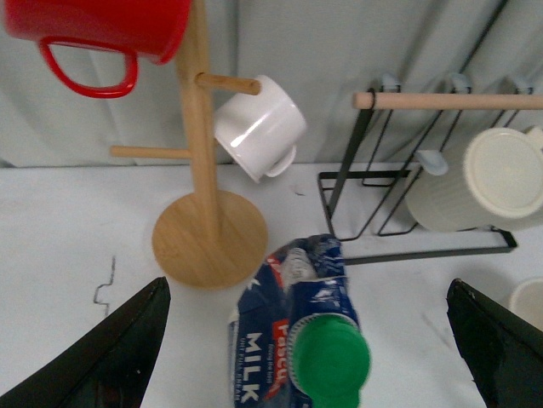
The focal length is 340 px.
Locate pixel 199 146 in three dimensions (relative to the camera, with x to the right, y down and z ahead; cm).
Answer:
(-5.4, -4.3, 25.6)

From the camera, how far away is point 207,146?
259 millimetres

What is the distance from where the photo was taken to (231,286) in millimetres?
346

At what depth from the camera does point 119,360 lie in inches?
2.85

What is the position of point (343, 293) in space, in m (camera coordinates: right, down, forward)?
(0.029, 0.036, 0.135)

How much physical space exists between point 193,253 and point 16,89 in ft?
0.72

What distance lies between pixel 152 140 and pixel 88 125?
65 mm

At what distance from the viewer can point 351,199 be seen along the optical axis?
43.4cm

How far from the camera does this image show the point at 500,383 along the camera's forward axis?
0.258 ft

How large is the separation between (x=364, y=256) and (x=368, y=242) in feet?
0.07

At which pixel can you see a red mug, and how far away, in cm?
(100,31), 14.8 cm

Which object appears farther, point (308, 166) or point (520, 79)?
point (308, 166)

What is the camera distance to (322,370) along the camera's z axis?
0.12 metres

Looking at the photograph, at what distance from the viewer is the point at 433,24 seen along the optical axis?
0.29 metres

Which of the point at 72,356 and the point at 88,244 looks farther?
the point at 88,244

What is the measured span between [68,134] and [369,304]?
0.37 metres

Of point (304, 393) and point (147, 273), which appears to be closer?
point (304, 393)

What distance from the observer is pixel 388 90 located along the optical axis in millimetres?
325
